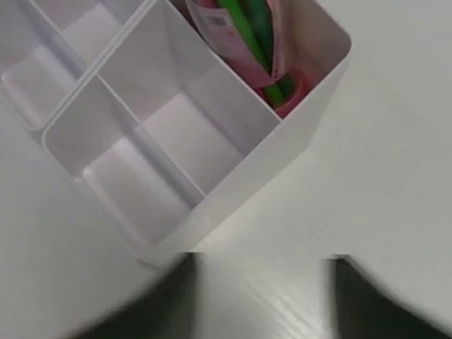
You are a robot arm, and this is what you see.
On which side, left or right, of the fingers is the white plastic six-compartment organizer tray near <74, 27>?
[A] left [B] right
[A] left
Along the gripper's pointing direction, would the white plastic six-compartment organizer tray near <74, 27> lie beyond a 0.2 metres advance?
[A] Yes [B] No
[A] Yes
